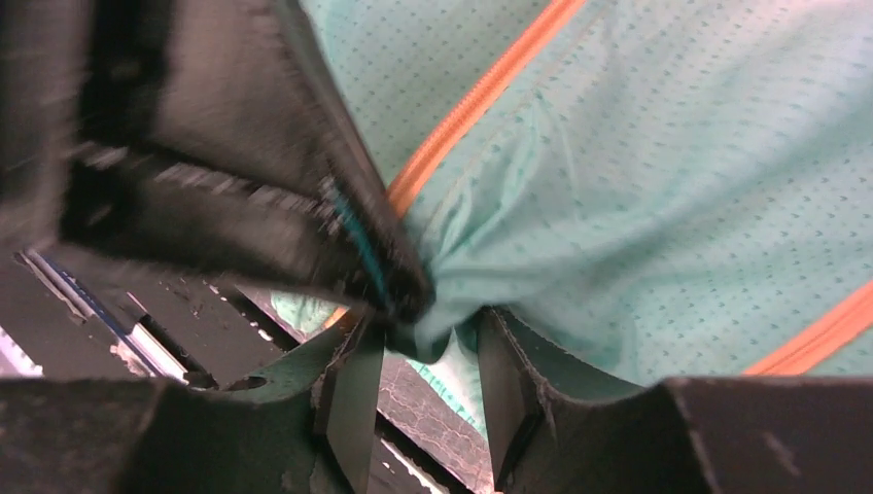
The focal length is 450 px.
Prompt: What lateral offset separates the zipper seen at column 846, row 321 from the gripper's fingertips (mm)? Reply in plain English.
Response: Should be 152 mm right.

